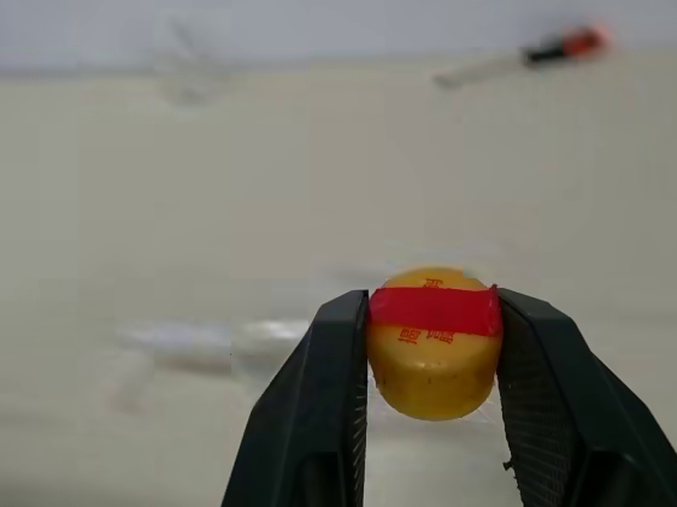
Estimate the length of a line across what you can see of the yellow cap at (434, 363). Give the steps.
True size ≈ 2.9 cm
Edge pixels: (434, 267), (434, 419)
Size in pixels = 419 - 267 = 152 px
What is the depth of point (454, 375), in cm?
8.2
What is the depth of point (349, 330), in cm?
7.7
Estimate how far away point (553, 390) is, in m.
0.07
